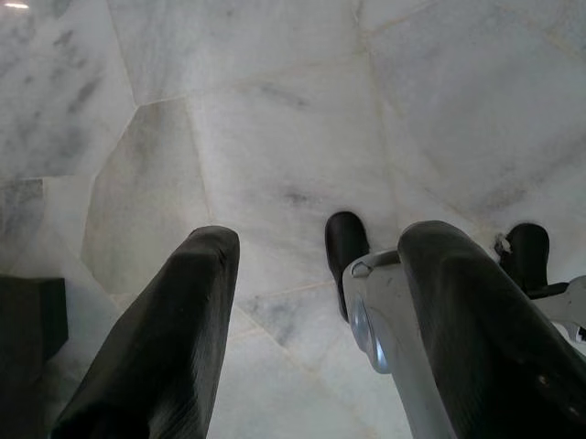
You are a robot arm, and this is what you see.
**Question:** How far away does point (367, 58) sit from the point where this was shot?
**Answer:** About 59.8 cm.

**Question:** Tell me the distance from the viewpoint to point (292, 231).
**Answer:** About 62.7 cm.

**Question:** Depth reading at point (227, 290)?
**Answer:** About 8.4 cm.

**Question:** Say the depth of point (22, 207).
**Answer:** About 65.2 cm.

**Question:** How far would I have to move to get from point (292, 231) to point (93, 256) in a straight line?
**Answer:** About 35.6 cm.

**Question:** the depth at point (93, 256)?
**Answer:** About 65.3 cm.

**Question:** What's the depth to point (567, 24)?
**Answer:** About 58.1 cm.

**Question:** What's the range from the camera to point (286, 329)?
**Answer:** About 63.7 cm.

